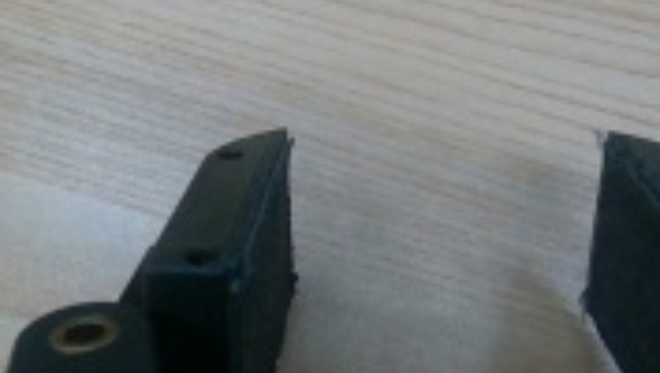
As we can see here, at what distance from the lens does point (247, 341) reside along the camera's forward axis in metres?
0.073

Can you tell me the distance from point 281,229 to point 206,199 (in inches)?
0.44

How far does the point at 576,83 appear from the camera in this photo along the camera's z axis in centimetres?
13.3

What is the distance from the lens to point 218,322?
0.070 meters

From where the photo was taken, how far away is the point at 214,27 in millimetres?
136

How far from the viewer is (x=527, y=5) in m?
0.141

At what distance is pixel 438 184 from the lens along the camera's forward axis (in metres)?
0.123

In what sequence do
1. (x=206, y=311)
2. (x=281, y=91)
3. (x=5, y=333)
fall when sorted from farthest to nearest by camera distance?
(x=281, y=91) > (x=5, y=333) > (x=206, y=311)

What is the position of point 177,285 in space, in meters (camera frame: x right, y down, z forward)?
(-0.013, 0.008, 0.069)

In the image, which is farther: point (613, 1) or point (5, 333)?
point (613, 1)

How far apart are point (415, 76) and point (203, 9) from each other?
38 millimetres

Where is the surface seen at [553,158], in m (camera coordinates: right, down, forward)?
(0.035, -0.004, 0.126)

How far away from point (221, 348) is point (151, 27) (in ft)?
0.261

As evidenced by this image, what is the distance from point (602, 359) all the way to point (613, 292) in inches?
0.77

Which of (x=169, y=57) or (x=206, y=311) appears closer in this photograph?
(x=206, y=311)

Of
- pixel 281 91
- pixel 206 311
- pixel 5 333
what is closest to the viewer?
pixel 206 311

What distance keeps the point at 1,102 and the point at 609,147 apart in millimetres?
91

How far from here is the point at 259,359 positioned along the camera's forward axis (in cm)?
7.8

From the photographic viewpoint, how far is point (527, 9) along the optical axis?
0.141 meters

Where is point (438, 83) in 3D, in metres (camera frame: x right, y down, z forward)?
(0.018, -0.017, 0.132)

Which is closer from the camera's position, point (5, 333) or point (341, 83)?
point (5, 333)

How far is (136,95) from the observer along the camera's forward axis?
129mm
